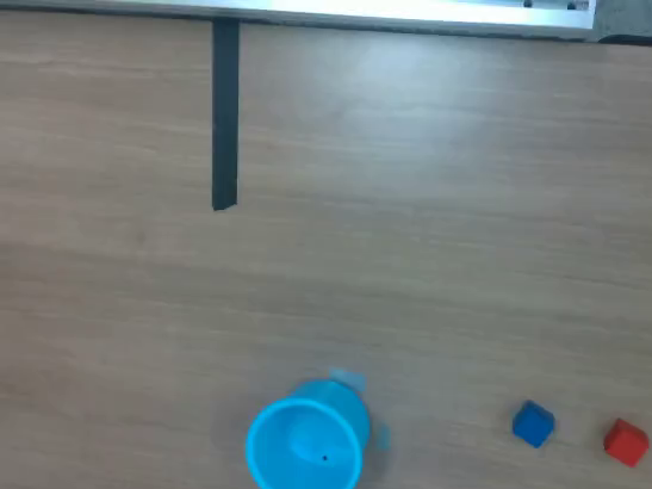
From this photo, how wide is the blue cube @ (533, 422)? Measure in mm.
Around 32 mm, I'd say.

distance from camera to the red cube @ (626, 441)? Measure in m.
0.595 m, roughly.

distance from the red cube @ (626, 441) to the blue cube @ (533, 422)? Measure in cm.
Estimated: 7.4 cm.

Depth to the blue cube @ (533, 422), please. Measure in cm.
Depth: 60.7 cm.

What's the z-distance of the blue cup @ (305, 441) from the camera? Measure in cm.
Estimated at 67.5 cm.

